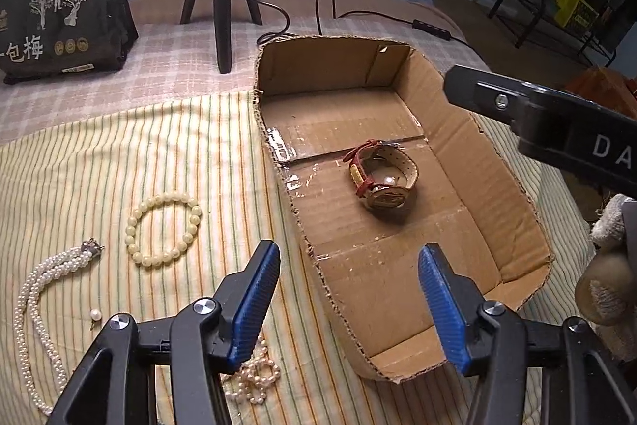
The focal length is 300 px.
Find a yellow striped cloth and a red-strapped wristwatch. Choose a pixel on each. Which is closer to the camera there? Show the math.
Yellow striped cloth: pixel (129, 159), depth: about 20.9 cm
Red-strapped wristwatch: pixel (380, 190), depth: about 23.0 cm
Comparison: 20.9 < 23.0
Closer: yellow striped cloth
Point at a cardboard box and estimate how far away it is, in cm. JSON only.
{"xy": [328, 94], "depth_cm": 30.3}
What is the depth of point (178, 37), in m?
0.311
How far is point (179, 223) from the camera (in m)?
0.199
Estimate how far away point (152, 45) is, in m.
0.293
